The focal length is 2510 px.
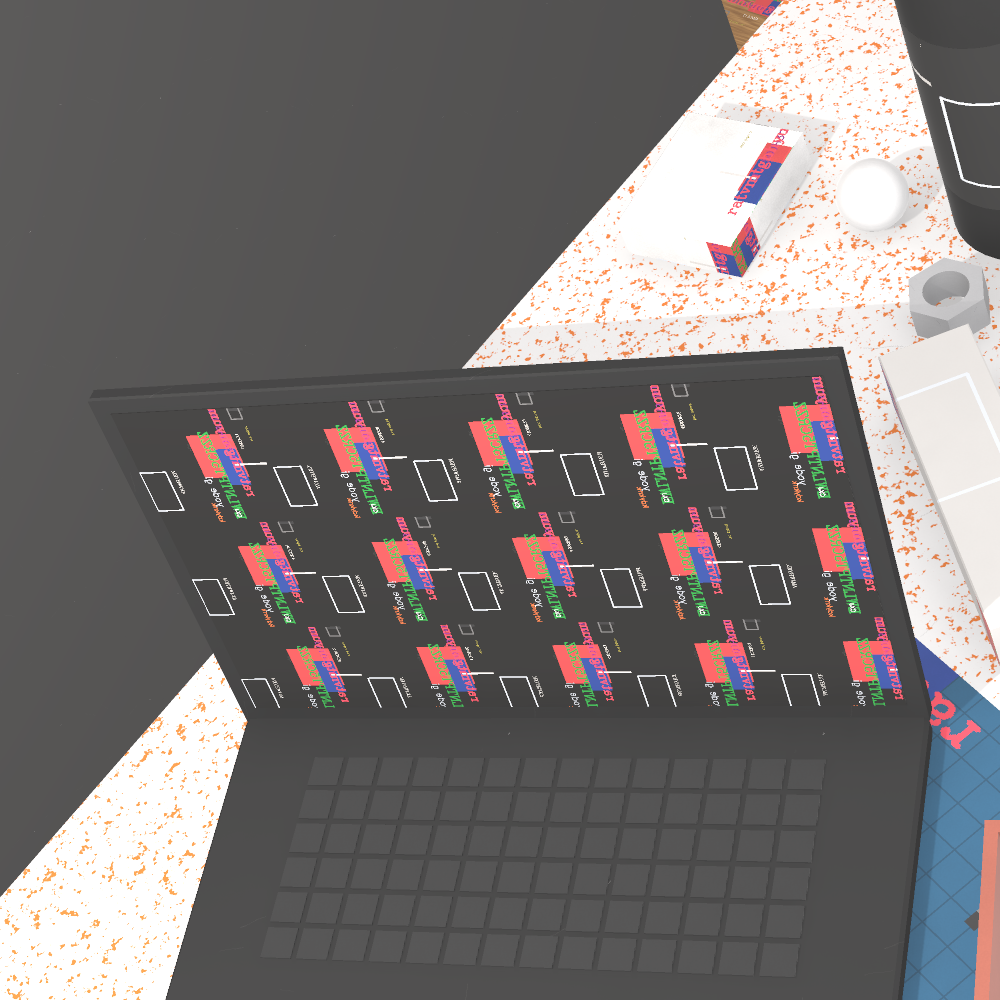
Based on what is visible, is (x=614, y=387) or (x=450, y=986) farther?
(x=450, y=986)

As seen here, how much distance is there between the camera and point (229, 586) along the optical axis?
122.4 cm

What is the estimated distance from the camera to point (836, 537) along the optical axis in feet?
3.60

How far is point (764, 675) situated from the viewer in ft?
3.84

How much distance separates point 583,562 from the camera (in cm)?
114.9

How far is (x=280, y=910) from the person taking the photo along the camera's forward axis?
1213 millimetres

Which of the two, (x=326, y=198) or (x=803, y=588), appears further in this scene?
(x=326, y=198)

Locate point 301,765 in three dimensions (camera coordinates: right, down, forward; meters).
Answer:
(-0.100, 0.134, 1.264)

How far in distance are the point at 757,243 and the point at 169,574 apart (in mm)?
419

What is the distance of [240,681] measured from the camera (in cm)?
127.4

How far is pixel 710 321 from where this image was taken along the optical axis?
137.4cm

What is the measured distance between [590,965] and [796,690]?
160mm

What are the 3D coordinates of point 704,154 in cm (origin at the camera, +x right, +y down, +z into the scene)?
(11.5, -19.5, 141.6)

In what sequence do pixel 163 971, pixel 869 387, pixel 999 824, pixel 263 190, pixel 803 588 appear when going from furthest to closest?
pixel 263 190 > pixel 869 387 > pixel 163 971 > pixel 803 588 > pixel 999 824

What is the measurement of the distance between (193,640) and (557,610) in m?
0.46

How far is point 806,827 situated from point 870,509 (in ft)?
0.53

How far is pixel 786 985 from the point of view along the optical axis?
43.42 inches
